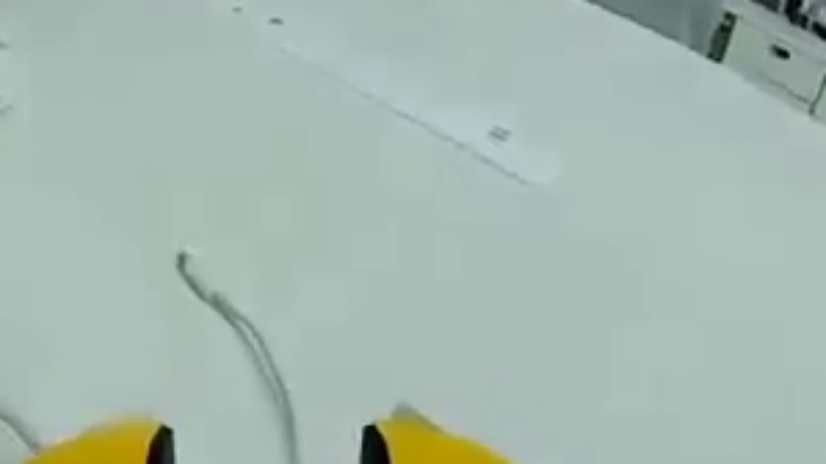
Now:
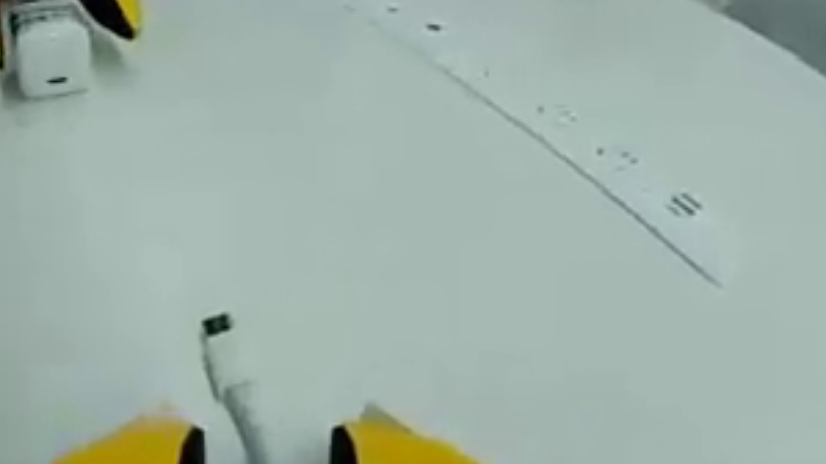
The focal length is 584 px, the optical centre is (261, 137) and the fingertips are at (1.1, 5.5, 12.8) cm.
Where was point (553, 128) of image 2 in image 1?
[401, 97]
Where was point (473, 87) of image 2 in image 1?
[320, 67]
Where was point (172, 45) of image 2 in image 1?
[31, 63]
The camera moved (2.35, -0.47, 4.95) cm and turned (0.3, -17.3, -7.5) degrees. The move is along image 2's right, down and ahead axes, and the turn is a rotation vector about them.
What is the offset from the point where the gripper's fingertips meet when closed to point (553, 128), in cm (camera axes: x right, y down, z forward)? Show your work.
Same point in image 1: (401, 97)
Lens distortion: too large to triangulate
Depth ≈ 28.2 cm
Right of the camera ≈ 15.5 cm
Down from the camera ≈ -0.5 cm
From the fingertips = (right, down, depth) − fingertips = (15.5, -0.5, 28.2) − (1.1, 5.5, 12.8) = (14.4, -6.0, 15.4) cm
Is that point where the fingertips would close? no
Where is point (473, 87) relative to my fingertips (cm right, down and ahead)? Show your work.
Same point in image 1: (320, 67)
Lens distortion: too large to triangulate
Depth ≈ 31.6 cm
Right of the camera ≈ 12.1 cm
Down from the camera ≈ -2.9 cm
From the fingertips = (right, down, depth) − fingertips = (12.1, -2.9, 31.6) − (1.1, 5.5, 12.8) = (11.0, -8.4, 18.8) cm
Is that point where the fingertips would close? no
